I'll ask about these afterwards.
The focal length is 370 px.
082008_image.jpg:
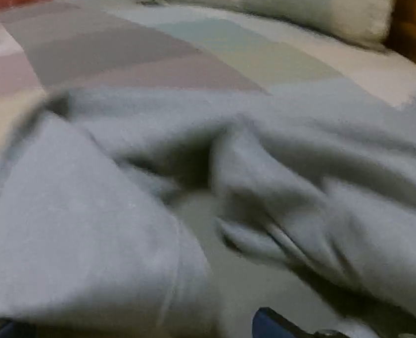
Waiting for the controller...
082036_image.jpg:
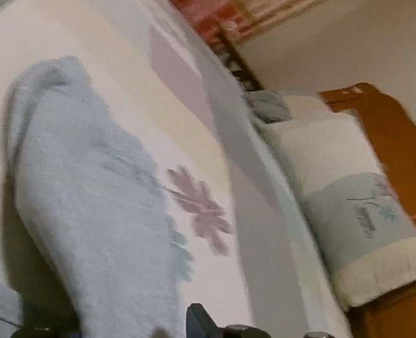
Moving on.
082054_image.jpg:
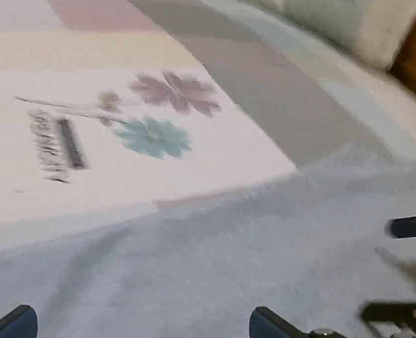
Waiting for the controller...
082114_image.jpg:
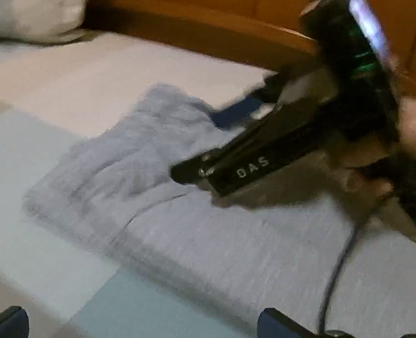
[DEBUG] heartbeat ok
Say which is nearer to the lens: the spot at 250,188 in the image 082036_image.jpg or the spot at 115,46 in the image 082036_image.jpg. spot at 115,46 in the image 082036_image.jpg
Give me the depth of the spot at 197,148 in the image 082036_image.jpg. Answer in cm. 46.9
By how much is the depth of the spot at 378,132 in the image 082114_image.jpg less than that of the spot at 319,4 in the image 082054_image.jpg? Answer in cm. 71.4
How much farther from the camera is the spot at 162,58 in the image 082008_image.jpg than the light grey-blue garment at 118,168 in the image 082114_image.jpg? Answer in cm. 23.5
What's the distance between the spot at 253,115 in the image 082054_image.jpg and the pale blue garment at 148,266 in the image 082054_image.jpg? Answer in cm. 27.5
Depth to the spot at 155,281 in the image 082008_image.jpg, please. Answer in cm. 12.9
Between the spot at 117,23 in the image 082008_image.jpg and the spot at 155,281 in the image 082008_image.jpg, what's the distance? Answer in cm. 68.3
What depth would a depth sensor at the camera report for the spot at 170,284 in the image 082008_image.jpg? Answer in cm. 13.1
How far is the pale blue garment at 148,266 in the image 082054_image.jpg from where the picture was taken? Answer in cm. 21.8
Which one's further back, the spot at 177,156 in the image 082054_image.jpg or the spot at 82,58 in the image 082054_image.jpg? spot at 82,58 in the image 082054_image.jpg
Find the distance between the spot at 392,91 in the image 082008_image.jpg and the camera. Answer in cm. 49.0
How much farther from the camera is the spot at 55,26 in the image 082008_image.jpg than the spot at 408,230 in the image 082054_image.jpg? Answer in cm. 43.4
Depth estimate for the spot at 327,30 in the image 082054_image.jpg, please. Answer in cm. 94.5
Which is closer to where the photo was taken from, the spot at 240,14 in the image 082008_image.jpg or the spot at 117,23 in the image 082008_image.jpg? spot at 117,23 in the image 082008_image.jpg
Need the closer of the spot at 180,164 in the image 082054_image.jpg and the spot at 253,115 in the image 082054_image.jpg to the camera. spot at 180,164 in the image 082054_image.jpg
